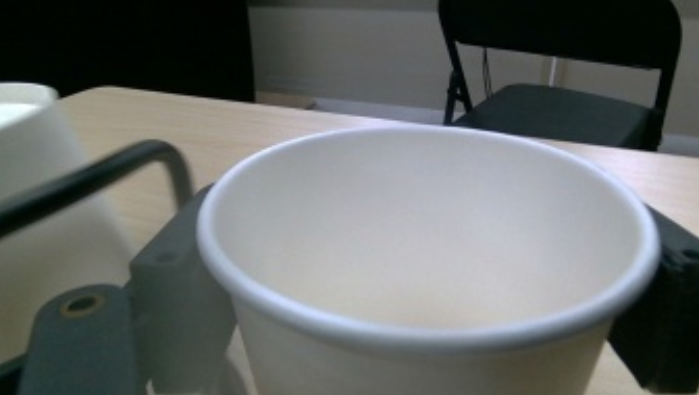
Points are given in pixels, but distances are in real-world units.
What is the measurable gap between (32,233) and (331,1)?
1582 millimetres

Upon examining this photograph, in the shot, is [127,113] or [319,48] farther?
[319,48]

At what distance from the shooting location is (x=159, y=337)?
0.068 m

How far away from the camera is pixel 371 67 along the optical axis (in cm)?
158.6

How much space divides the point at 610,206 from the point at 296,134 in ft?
1.263

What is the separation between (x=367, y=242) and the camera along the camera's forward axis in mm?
105

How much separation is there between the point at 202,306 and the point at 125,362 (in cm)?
1.8

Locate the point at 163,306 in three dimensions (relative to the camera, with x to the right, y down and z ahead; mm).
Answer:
(-27, 16, 67)

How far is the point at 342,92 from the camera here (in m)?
1.685

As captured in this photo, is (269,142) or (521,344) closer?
(521,344)

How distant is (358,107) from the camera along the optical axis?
5.515 ft

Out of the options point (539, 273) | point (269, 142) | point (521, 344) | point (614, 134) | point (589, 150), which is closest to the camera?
point (521, 344)

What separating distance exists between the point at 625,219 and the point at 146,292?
7.3cm

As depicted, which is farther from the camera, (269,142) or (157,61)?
(157,61)

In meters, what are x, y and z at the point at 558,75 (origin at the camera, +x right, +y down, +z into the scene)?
(0.640, -0.372, 1.337)

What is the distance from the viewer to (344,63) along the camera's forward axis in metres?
1.624

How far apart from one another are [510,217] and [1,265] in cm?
10.7

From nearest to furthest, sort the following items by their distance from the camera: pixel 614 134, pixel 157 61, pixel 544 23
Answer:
pixel 544 23, pixel 614 134, pixel 157 61

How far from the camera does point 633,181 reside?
332 millimetres

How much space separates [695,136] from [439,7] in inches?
37.29

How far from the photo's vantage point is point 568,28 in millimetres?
777

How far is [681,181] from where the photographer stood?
1.077 feet

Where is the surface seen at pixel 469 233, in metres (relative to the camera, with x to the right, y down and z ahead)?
(0.026, 0.008, 0.097)
